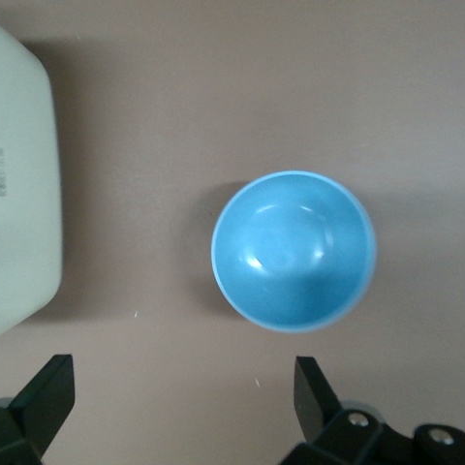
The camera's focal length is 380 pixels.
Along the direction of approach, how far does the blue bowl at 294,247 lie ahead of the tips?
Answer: 19 centimetres
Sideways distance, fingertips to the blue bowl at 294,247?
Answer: right 9 centimetres
